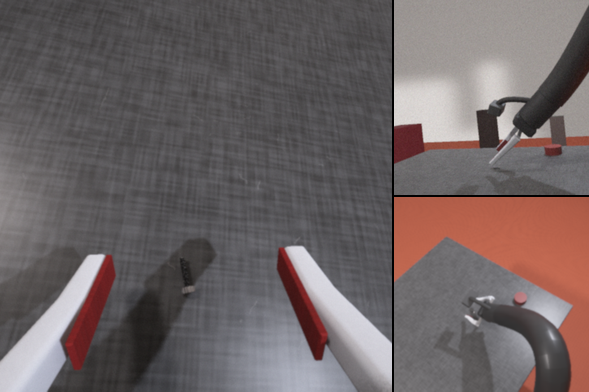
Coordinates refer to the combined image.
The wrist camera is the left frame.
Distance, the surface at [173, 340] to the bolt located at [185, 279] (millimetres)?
28 millimetres
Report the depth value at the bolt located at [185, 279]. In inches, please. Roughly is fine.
5 inches
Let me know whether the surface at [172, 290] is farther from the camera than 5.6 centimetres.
yep
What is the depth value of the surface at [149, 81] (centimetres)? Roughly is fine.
19 centimetres
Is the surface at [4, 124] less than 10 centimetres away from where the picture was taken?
nope
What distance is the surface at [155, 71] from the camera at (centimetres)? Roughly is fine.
19 centimetres
